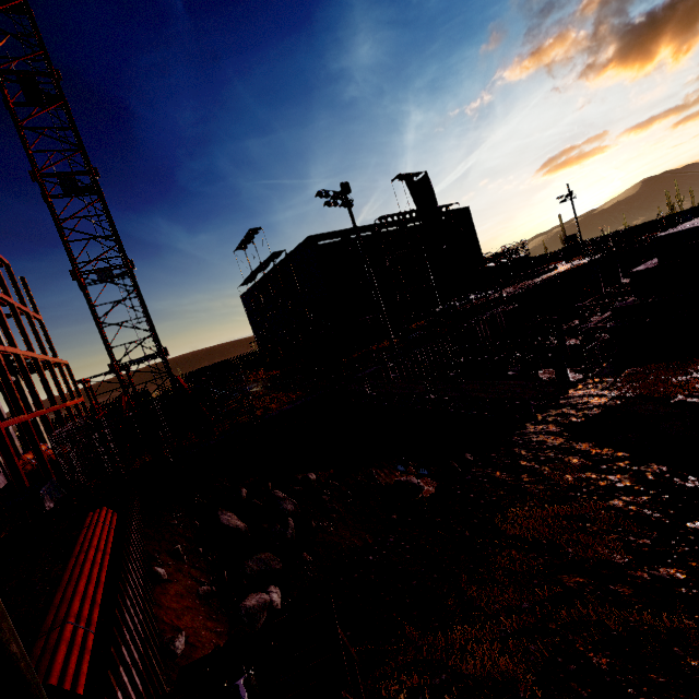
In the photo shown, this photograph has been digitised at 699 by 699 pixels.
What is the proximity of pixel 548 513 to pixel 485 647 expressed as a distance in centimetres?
226

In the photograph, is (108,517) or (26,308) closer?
(108,517)

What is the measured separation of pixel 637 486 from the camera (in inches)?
200

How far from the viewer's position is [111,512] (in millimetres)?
9930

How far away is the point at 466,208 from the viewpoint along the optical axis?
45.1 meters

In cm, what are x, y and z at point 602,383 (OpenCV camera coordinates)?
(641, 87, 887)

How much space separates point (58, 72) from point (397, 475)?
1068 inches

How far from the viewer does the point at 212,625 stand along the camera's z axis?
31.4 ft

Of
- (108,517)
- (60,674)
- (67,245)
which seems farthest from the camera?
(67,245)

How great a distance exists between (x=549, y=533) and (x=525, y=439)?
9.64 feet

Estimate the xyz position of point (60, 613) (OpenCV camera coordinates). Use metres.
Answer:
(-4.47, 4.08, 5.40)

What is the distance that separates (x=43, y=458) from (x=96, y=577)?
17.0 metres

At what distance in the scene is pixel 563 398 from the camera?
28.8 ft

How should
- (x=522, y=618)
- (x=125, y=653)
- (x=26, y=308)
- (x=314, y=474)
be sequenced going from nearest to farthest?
(x=522, y=618) → (x=125, y=653) → (x=314, y=474) → (x=26, y=308)

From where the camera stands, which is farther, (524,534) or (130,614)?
(130,614)

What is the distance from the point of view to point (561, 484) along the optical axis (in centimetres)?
565

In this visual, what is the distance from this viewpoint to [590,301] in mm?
38281

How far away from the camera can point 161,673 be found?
7.62 metres

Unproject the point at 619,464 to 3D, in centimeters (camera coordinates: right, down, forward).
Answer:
(438, 187, 566)

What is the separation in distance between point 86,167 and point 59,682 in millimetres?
22134

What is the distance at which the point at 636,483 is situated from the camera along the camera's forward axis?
515 centimetres

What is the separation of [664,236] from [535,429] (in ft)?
21.9
